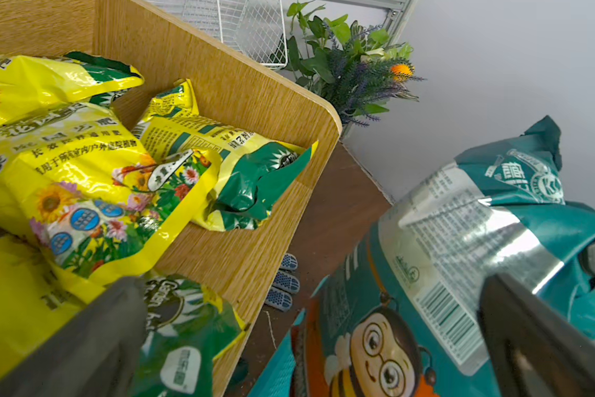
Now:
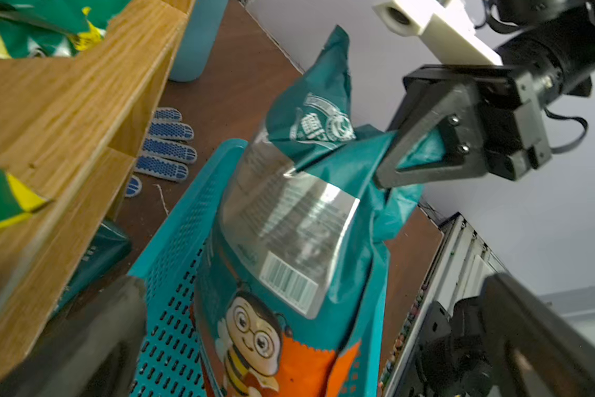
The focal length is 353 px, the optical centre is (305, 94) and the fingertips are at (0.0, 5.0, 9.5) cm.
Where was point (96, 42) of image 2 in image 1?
[266, 220]
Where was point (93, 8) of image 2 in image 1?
[266, 199]
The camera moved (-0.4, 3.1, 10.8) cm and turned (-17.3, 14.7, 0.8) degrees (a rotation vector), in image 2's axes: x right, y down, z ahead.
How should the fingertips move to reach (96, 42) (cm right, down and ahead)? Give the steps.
Match in image 1: (266, 220)
Lens distortion: small
With the camera's turn undone = (266, 220) rotated by (17.3, -14.7, -0.8) degrees = (175, 113)
Parallax in x = 175 - 96 = 79 px
Pixels from centre = 175 - 305 = -130 px
Depth = (focal length · move right - pixels from centre · move ahead) / parallax = (353 · (-0.4) - (-130) · 10.8) / 79 = (-141.2 - (-1404)) / 79 = 1262.8 / 79 = 16.0 cm
Right of the camera ≈ -9.6 cm
Down from the camera ≈ -2.2 cm
Offset = (right, down, depth) - fingertips = (-9.6, -2.2, 16.0) - (0.0, 5.0, 9.5) = (-9.6, -7.2, 6.5) cm
Would closing now pinch that exact spot? no
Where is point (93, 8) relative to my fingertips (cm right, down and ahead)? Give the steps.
Match in image 1: (266, 199)
Lens distortion: small, but non-square pixels can throw off triangulation
Depth by eye ≈ 14.9 cm
Right of the camera ≈ -9.0 cm
Down from the camera ≈ -3.4 cm
Offset = (right, down, depth) - fingertips = (-9.0, -3.4, 14.9) - (0.0, 5.0, 9.5) = (-9.0, -8.4, 5.4) cm
Would closing now pinch that exact spot? no
